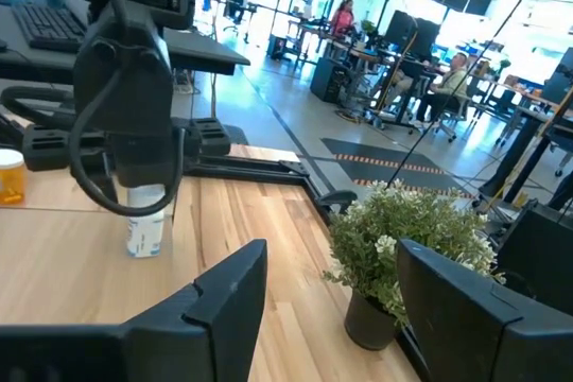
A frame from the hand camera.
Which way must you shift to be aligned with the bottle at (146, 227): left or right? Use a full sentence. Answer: Relative to the gripper, the bottle at (146, 227) is on the left.
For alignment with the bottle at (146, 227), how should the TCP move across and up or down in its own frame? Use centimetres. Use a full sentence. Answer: To line the gripper up with the bottle at (146, 227) in its own frame, it should move 19.0 centimetres to the left and 11.5 centimetres down.
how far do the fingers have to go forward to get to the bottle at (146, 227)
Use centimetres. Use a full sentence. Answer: Projected onto the approach axis, the distance from the fingertips to the bottle at (146, 227) comes to 25.1 centimetres.
